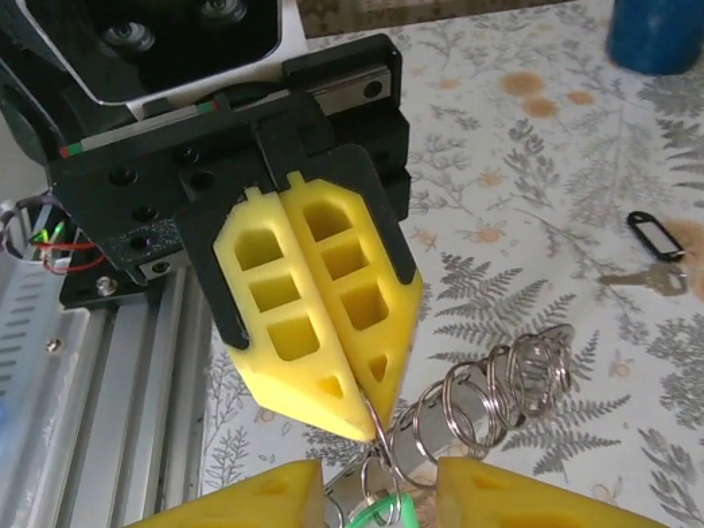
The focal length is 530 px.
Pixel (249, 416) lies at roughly 11.8 in from the camera.
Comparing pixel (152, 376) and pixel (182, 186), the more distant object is pixel (152, 376).
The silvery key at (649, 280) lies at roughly 12.8 in from the camera.
